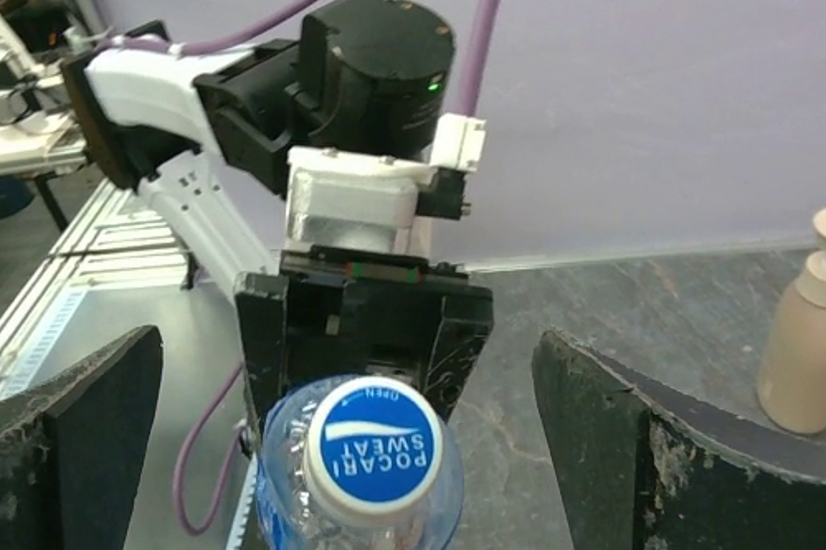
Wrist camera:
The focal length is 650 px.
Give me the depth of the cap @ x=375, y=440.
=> Around 0.139 m
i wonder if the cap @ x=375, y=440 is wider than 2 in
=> No
